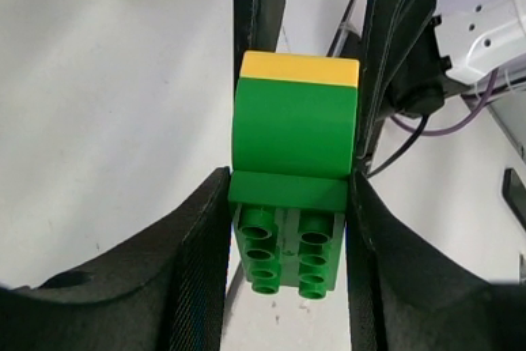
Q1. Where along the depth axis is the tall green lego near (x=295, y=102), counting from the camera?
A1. 12.9 cm

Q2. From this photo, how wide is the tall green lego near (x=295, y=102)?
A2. 2.8 cm

